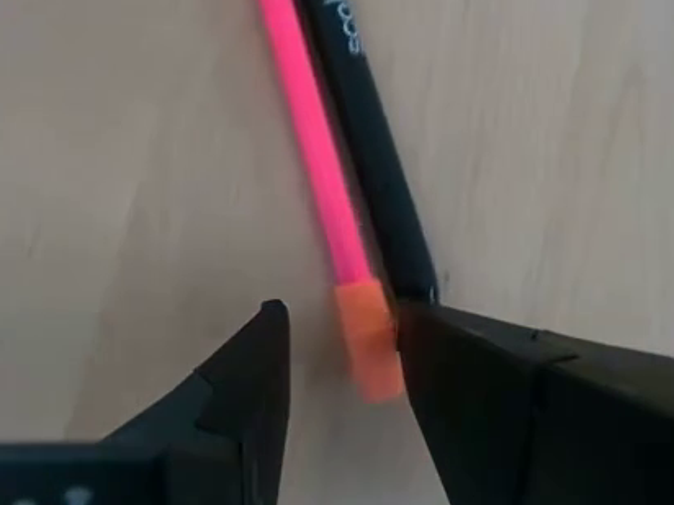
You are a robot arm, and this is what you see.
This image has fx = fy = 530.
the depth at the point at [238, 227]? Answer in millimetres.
118 millimetres

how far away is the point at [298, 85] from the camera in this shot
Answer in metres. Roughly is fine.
0.12 metres

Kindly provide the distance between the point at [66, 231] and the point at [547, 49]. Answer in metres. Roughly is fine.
0.12 metres

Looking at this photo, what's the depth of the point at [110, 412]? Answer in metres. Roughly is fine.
0.11 metres

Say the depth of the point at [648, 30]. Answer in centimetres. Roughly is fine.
14 centimetres

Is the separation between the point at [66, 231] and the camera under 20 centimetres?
yes

